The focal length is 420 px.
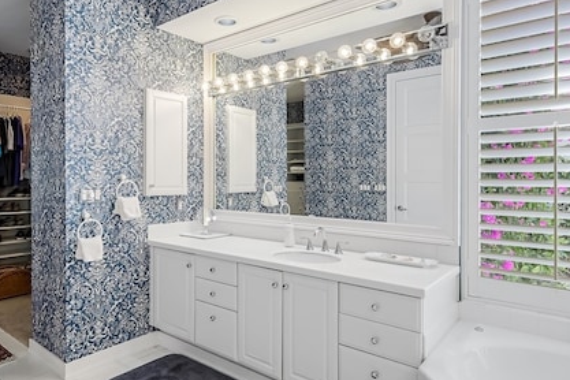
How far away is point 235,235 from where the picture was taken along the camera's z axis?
10.9ft

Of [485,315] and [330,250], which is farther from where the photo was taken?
[330,250]

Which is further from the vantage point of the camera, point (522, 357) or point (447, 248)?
point (447, 248)

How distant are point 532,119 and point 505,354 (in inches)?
43.9

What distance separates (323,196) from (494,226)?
3.25ft

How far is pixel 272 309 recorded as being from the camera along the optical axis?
241 centimetres

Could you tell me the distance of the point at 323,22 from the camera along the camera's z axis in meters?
2.80

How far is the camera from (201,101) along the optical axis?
137 inches

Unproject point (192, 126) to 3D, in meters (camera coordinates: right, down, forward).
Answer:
(-0.77, -0.53, 3.39)

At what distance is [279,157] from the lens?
3.08 m

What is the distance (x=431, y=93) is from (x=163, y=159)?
189 centimetres

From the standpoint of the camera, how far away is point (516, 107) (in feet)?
7.36

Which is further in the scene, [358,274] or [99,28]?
[99,28]

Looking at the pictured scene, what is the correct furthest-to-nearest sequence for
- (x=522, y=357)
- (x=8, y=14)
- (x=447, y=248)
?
(x=8, y=14) > (x=447, y=248) > (x=522, y=357)

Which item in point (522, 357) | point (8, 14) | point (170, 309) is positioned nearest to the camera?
point (522, 357)

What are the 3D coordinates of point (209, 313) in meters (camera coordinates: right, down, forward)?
(-0.50, 0.80, 2.71)

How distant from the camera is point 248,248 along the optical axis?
9.23 feet

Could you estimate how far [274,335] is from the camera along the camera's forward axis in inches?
94.8

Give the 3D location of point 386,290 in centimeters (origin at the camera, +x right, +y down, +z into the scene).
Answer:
(45, 46, 202)

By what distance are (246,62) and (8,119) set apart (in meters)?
3.17

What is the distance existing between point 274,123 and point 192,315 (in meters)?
1.48

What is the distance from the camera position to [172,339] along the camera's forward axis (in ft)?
10.0

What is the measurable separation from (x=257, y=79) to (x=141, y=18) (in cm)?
97
